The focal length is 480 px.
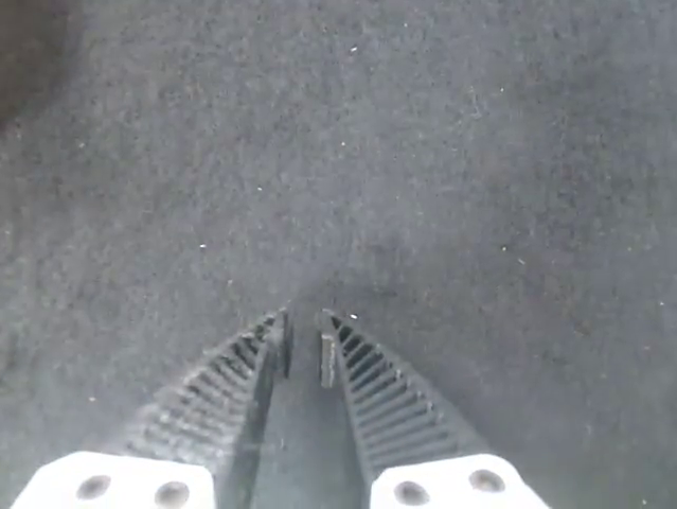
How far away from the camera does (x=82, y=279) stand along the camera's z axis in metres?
0.136

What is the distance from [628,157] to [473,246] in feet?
0.178

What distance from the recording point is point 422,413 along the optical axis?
0.095 metres

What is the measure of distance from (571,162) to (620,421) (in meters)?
0.077

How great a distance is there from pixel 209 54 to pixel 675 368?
6.45 inches

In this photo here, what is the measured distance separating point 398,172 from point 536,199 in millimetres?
42

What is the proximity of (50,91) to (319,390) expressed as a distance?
0.381 ft

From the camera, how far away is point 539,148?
0.144 m

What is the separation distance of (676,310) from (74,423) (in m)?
0.175

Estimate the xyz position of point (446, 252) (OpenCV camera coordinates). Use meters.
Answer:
(0.032, 0.000, 0.141)

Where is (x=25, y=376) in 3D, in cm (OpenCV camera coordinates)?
(-8.7, 3.4, 13.4)

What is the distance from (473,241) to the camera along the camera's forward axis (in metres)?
0.142

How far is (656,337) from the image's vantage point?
14.2 centimetres

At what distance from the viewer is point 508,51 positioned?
146 mm

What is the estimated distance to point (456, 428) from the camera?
0.298ft

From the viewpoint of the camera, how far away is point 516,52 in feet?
0.478

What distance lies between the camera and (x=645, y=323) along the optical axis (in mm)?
143

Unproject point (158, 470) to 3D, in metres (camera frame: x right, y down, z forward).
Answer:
(-0.028, 0.034, 0.076)
